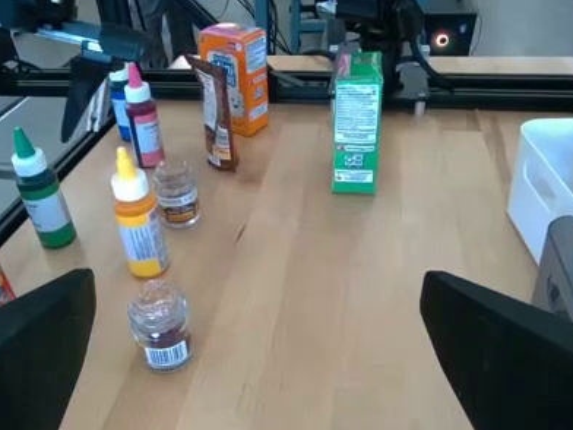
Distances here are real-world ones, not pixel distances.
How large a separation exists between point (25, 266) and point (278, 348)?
24.8 centimetres

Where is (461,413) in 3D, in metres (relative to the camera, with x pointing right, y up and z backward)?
(0.105, -0.122, -0.309)

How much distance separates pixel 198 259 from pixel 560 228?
26.8cm

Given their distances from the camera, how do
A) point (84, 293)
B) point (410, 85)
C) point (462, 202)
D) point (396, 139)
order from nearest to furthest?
1. point (84, 293)
2. point (462, 202)
3. point (396, 139)
4. point (410, 85)

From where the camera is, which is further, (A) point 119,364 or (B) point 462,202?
(B) point 462,202

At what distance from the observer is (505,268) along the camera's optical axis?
1.349 feet

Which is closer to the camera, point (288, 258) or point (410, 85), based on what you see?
point (288, 258)

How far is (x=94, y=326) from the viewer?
35.5 cm

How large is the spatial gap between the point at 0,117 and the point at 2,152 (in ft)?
1.506

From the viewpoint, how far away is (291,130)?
60.7 centimetres

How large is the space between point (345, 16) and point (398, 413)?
45.2cm

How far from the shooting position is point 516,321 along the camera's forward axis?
0.085 metres

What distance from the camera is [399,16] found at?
22.81 inches

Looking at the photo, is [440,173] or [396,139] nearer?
[440,173]

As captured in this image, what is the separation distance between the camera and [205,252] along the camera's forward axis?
426 millimetres

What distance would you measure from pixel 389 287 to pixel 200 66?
0.287 meters

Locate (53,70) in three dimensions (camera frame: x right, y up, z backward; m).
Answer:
(-0.387, 0.240, -0.739)

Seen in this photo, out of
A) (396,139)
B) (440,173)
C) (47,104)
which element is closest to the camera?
(440,173)

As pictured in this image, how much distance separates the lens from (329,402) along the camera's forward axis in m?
0.312

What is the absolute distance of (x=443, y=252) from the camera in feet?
1.401

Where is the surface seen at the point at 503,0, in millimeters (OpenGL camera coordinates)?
(1650, 1652, -3889)

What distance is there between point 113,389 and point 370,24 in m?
0.498

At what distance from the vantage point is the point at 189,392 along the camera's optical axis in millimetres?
313
